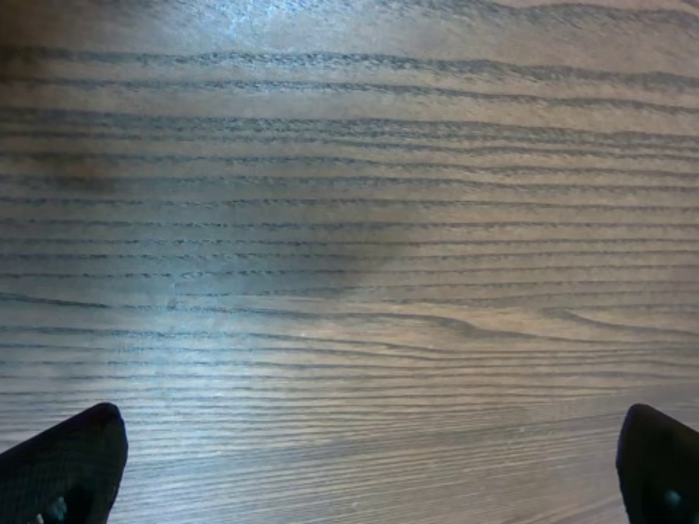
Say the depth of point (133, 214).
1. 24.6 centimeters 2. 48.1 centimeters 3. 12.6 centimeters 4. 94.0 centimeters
3.

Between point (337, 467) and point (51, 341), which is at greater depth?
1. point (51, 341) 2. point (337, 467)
2.

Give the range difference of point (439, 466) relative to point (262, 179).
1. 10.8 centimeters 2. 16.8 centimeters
1.

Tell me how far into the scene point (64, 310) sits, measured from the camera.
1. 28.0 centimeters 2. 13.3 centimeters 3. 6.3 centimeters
2.

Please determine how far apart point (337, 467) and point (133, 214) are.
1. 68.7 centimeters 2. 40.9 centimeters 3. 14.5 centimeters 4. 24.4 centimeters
3.

